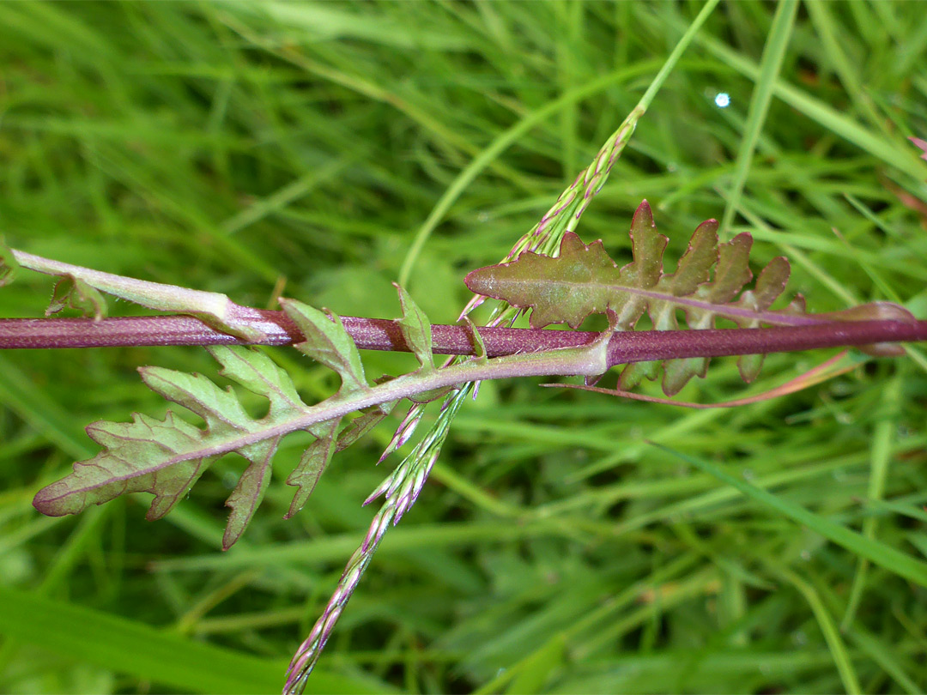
* **the point at (643, 240) camera depth:** 140 millimeters.
* **the green leaf underside at (227, 427) z distance from camera:** 123 millimeters.
* **the point at (204, 452) distance from viewpoint:** 122 millimeters.
* **depth at the point at (207, 319):** 120 millimeters.
* **est. distance the green leaf underside at (227, 427) to the point at (204, 452):** 4 millimeters.
